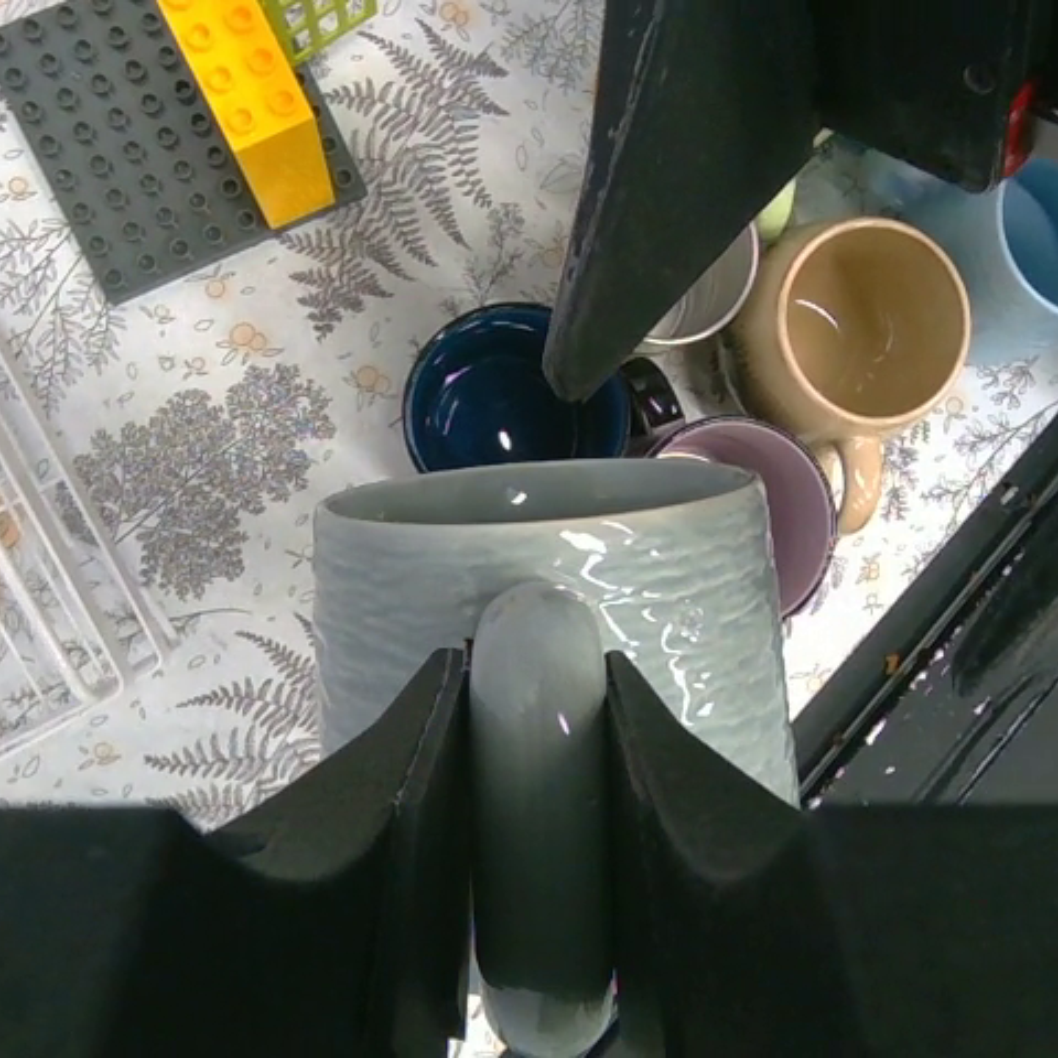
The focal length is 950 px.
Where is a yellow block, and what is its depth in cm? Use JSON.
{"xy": [283, 186], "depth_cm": 38.8}
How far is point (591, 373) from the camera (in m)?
0.182
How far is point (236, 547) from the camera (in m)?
0.442
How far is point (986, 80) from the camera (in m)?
0.153
